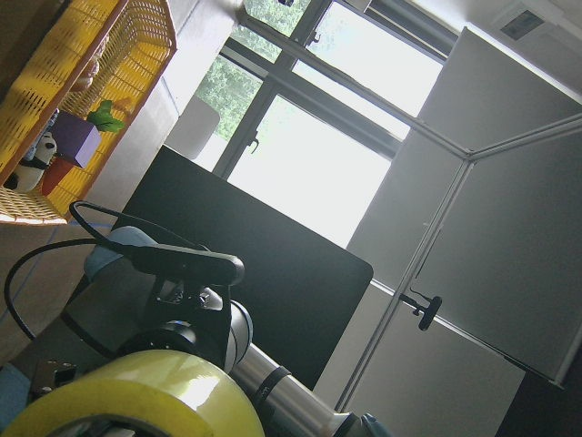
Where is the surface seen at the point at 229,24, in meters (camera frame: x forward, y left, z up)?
(1.336, 0.195, 0.622)

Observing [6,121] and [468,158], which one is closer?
[6,121]

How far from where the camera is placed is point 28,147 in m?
0.518

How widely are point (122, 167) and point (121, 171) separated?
0.076ft

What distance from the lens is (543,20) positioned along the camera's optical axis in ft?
7.890

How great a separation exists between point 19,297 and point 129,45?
1.933 feet

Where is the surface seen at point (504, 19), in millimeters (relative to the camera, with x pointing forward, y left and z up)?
(2552, -1289, 1220)

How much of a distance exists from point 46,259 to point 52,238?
0.071 meters

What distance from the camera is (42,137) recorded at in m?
0.581

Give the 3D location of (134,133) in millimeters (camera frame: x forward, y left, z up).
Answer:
(1056, 393, 219)

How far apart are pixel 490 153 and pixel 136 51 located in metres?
1.149

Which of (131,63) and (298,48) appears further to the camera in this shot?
(298,48)

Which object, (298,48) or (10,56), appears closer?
(10,56)

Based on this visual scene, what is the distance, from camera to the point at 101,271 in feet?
1.407

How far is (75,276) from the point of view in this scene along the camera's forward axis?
1227 mm

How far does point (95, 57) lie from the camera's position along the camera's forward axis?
0.574 metres

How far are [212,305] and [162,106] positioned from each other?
2.964 ft

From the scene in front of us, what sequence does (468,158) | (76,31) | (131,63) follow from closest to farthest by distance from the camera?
(76,31)
(131,63)
(468,158)

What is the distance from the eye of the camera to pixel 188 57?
113.8cm

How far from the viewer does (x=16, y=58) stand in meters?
0.515

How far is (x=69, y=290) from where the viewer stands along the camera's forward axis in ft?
4.091

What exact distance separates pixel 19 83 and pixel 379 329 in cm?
120.9

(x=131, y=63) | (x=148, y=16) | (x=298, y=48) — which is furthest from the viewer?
(x=298, y=48)
